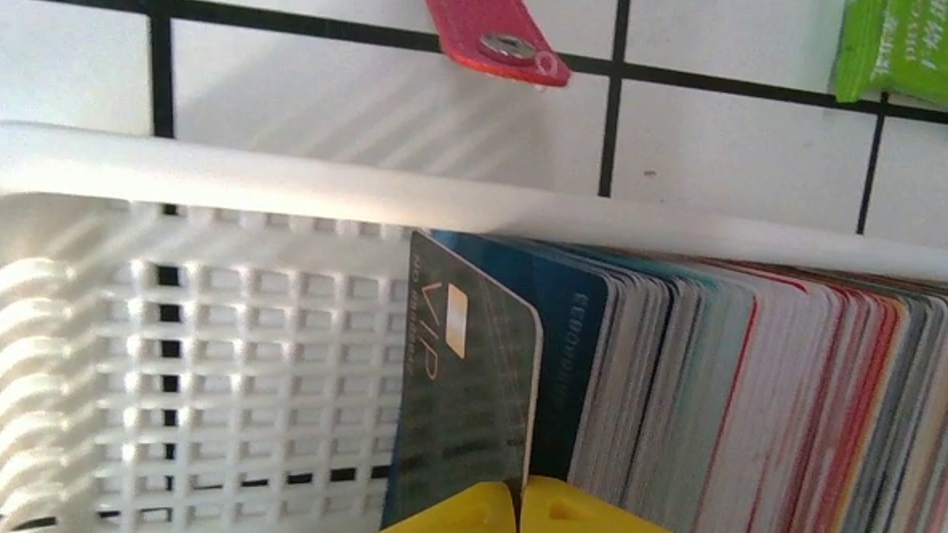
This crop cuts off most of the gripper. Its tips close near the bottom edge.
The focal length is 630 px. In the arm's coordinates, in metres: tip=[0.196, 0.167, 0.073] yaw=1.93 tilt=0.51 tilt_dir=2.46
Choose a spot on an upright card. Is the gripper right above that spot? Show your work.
Upright card: at (460, 373)
Going straight down, the gripper lands at: (450, 446)
Error right in the image ≈ 0.001 m
Error up in the image ≈ 0.016 m
Image right, in the arm's axes = (cos(yaw), sin(yaw)) = (cos(1.93), sin(1.93)) = (-0.352, 0.936)
Image up, in the arm's axes = (-sin(yaw), cos(yaw)) = (-0.936, -0.352)
Move = error right × image right + error up × image up = 0.001 × (-0.352, 0.936) + 0.016 × (-0.936, -0.352) = (-0.015, -0.005) m
Target = tip + move = (0.196, 0.167) + (-0.015, -0.005) = (0.181, 0.162) m
Distance to move = √((-0.015)² + (-0.005)²) = 0.016 m
Lined up (within 0.02 m)? 0.016 < 0.02, so yes
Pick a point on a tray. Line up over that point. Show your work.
Tray: at (228, 309)
Going straight down, the gripper lands at: (450, 446)
Error right in the image ≈ -0.034 m
Error up in the image ≈ 0.022 m
Image right, in the arm's axes = (cos(yaw), sin(yaw)) = (cos(1.93), sin(1.93)) = (-0.352, 0.936)
Image up, in the arm's axes = (-sin(yaw), cos(yaw)) = (-0.936, -0.352)
Move = error right × image right + error up × image up = -0.034 × (-0.352, 0.936) + 0.022 × (-0.936, -0.352) = (-0.009, -0.040) m
Target = tip + move = (0.196, 0.167) + (-0.009, -0.040) = (0.187, 0.127) m
Distance to move = √((-0.009)² + (-0.040)²) = 0.041 m
Lined up before moving (within 0.02 m)? 0.041 ≥ 0.02, so no
